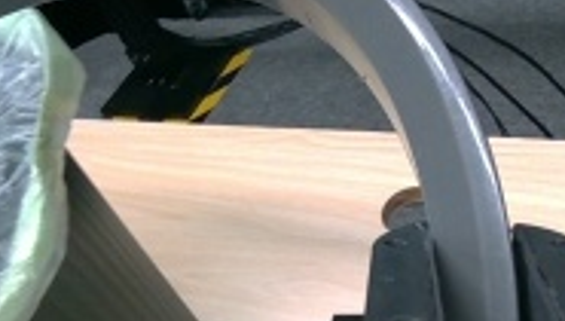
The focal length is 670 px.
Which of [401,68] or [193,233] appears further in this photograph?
[193,233]

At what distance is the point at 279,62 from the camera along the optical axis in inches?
74.24

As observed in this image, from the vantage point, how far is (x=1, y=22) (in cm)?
29.2

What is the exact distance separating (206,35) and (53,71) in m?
1.826

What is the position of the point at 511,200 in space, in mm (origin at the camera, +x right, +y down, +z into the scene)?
(174, 29, 484)

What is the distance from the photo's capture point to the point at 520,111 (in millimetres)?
1421

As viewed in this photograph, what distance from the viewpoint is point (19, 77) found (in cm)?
27.0

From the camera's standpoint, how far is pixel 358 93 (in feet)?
5.492

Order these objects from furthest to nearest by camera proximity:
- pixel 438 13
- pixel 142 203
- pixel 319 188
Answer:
pixel 438 13, pixel 142 203, pixel 319 188

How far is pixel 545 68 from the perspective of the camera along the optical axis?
58.70 inches

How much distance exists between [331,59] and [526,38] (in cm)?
51.6

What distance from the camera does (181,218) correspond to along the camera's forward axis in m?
0.603

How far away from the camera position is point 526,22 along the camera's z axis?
1.624 m

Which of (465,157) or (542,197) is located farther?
(542,197)

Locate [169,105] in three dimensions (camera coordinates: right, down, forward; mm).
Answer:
(-293, -144, 1929)

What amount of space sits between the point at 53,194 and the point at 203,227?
35.2cm

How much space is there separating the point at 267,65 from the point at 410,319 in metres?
1.847
